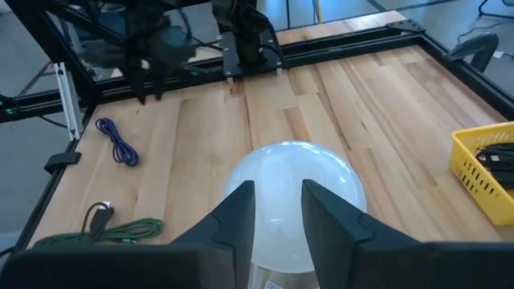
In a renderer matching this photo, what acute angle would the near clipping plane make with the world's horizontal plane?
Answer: 43 deg.
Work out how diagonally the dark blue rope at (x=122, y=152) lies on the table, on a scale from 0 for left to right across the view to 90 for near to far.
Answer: 48 deg.
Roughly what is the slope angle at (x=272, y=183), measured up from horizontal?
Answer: 5 deg.
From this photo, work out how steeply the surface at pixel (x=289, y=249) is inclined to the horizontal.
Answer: 37 deg.
